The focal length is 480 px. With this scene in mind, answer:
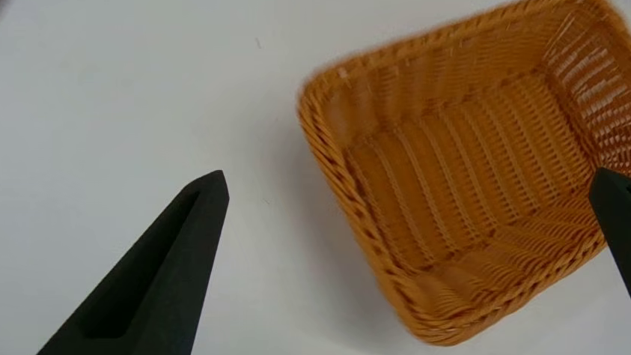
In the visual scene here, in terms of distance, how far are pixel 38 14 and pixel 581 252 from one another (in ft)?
1.410

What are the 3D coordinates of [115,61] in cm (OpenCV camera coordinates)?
(-14.8, -8.6, 39.1)

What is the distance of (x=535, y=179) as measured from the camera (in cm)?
41.5

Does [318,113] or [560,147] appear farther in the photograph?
[560,147]

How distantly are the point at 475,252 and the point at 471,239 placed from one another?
0.015m

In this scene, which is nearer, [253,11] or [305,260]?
[305,260]

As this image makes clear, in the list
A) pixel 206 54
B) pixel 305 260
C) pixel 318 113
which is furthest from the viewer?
pixel 206 54

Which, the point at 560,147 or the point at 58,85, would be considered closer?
the point at 58,85

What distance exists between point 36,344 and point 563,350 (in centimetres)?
39.5

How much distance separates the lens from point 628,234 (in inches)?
3.78

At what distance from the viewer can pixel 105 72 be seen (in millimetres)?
388

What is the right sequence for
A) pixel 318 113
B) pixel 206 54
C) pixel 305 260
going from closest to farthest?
1. pixel 318 113
2. pixel 305 260
3. pixel 206 54

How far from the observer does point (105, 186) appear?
364 millimetres

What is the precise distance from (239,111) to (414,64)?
0.467 ft

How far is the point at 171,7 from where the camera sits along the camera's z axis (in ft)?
1.347

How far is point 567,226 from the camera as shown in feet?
1.148

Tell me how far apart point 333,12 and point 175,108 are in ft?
0.522

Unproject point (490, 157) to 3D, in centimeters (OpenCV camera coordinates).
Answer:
(15.5, -1.8, 41.3)

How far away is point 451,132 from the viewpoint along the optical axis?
1.361 feet

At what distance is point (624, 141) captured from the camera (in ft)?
1.270

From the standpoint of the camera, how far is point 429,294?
32.7 cm

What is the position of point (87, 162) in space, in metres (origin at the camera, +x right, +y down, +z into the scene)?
(-0.160, -0.010, 0.367)

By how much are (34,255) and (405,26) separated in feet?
1.124
